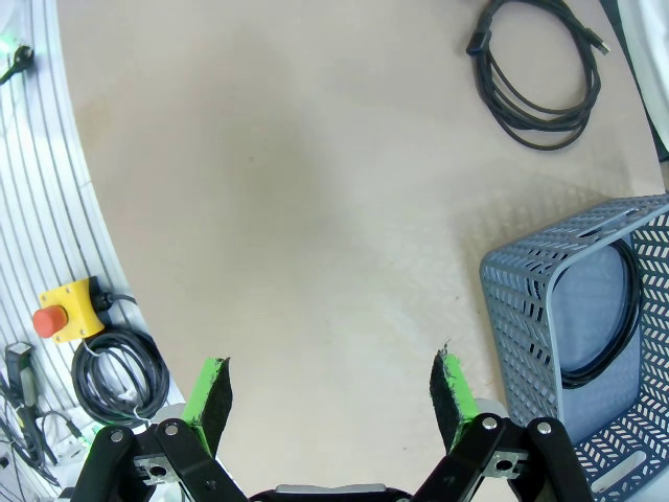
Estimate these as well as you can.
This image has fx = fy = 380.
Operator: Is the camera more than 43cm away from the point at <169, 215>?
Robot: No
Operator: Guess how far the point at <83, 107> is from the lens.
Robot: Maybe 28.6cm.
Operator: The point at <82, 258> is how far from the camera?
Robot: I'd estimate 44.5cm.
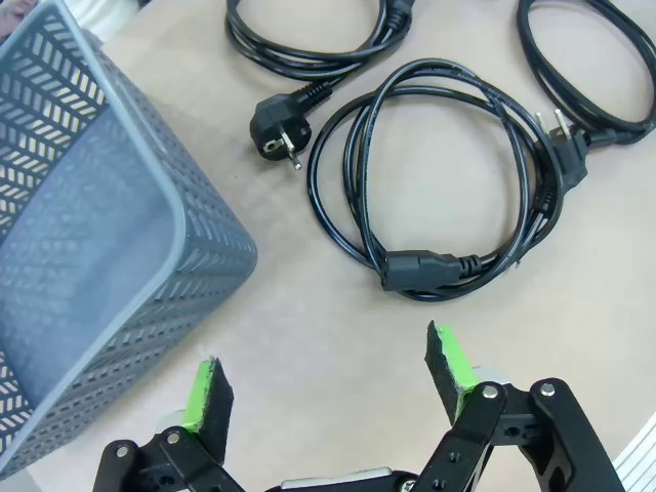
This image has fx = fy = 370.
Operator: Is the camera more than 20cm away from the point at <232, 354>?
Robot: Yes
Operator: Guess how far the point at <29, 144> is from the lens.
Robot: Maybe 23.3cm.
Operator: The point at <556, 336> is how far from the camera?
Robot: I'd estimate 22.6cm.
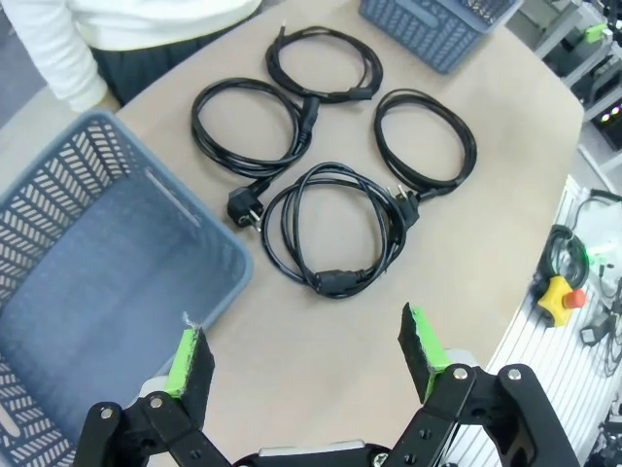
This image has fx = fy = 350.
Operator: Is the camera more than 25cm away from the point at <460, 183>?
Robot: Yes
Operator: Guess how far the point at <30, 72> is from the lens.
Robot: Maybe 118.5cm.
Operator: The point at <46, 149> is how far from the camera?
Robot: I'd estimate 25.1cm.
